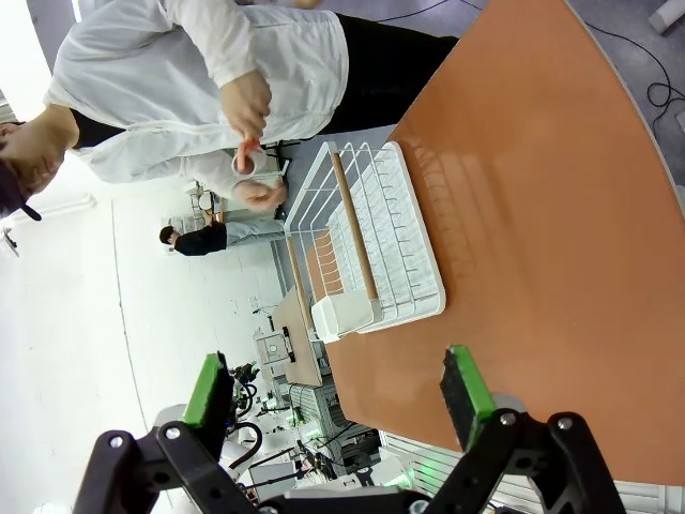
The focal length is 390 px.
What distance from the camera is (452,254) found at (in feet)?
1.943

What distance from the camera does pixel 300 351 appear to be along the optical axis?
2.402m

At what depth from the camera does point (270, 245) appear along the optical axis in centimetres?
547.6

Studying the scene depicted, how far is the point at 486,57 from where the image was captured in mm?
433

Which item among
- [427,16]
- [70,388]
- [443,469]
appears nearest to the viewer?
[443,469]

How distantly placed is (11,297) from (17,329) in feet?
1.577

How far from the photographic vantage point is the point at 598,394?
35.4 cm

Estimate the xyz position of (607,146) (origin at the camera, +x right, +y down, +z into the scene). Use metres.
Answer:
(0.264, -0.118, 0.310)

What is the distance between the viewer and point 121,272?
471.3 centimetres

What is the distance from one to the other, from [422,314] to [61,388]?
5437mm

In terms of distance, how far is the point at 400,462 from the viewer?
107.3 centimetres

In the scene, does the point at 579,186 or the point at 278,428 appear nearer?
the point at 579,186

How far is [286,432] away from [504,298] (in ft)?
6.373

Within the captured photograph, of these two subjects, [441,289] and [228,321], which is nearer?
[441,289]

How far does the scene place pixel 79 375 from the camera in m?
4.187

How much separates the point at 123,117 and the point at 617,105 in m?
0.786

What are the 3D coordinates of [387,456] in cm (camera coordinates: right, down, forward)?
(14.6, 61.9, 113.8)

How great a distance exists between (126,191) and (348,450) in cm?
475.5

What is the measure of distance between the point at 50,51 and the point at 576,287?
4.166 meters

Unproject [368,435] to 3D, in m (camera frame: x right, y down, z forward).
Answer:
(0.161, 1.064, 2.253)

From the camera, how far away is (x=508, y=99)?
41.9cm

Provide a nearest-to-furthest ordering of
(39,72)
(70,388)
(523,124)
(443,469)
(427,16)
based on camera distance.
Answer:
(523,124) < (443,469) < (427,16) < (39,72) < (70,388)
